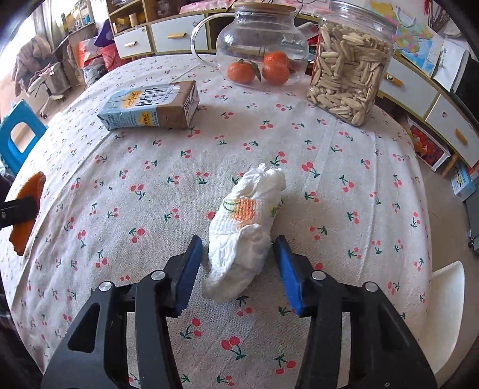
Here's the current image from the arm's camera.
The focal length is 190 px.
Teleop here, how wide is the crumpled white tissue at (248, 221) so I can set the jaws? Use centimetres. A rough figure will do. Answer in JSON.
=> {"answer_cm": 4}
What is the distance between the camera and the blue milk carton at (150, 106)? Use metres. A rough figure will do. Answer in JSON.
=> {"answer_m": 0.16}
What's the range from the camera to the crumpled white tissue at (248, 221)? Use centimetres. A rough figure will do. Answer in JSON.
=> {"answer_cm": 11}
